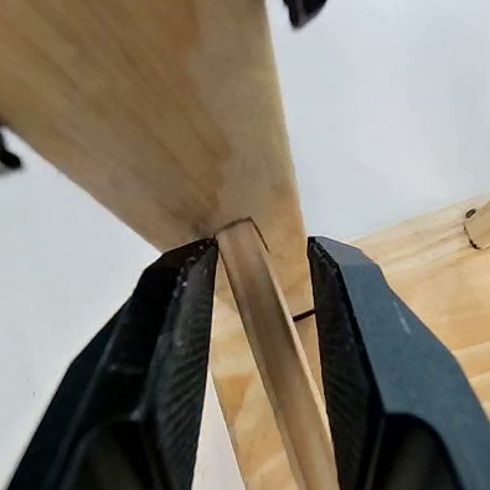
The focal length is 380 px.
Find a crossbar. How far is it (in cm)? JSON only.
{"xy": [267, 347], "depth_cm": 10.3}
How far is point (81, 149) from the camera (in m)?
0.068
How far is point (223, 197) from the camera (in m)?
0.096
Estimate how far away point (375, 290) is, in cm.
6.9
